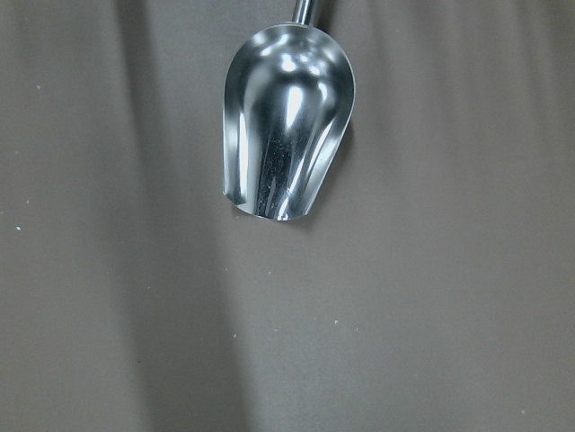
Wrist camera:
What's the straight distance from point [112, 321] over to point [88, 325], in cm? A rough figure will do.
2
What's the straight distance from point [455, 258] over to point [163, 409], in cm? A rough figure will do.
27
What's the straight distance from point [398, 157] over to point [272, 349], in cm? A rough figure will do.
19
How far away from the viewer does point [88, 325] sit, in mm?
345
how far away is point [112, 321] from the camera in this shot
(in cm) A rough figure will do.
35
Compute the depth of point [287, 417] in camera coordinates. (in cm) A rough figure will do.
35
